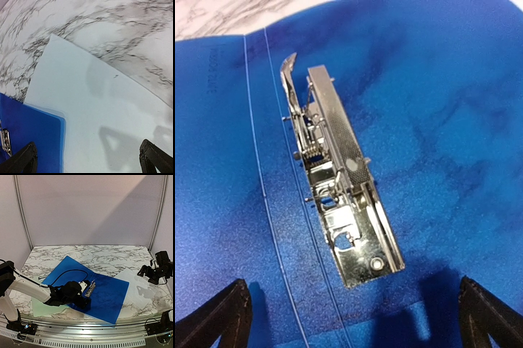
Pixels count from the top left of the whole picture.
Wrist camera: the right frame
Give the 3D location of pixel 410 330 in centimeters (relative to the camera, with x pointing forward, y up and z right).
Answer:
(9.3, -7.0, 2.7)

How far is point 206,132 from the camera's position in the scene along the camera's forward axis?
141mm

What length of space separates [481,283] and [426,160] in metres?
0.068

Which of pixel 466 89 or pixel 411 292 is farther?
pixel 466 89

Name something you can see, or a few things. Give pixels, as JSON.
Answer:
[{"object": "metal clip", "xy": [341, 196]}]

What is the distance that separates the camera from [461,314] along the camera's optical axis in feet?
0.289

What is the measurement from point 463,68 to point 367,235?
4.96 inches

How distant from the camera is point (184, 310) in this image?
101 millimetres

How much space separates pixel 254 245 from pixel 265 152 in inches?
2.00

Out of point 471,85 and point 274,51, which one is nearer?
point 471,85

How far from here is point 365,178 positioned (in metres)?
0.096

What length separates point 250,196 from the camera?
123 millimetres

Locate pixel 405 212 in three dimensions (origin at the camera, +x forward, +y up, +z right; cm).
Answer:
(11.4, -1.8, 2.6)

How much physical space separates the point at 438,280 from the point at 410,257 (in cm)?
1.8

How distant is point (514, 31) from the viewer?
162mm

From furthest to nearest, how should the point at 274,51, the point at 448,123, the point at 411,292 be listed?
the point at 274,51 > the point at 448,123 > the point at 411,292

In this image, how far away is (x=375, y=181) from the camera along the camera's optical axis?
12.1 centimetres

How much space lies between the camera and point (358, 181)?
0.096m
